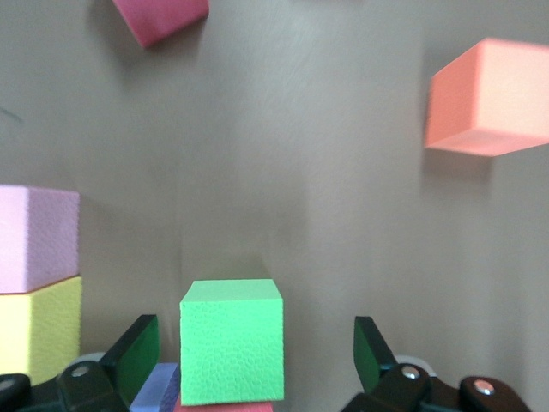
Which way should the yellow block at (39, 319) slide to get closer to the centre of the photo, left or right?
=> right
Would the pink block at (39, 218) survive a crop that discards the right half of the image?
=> yes
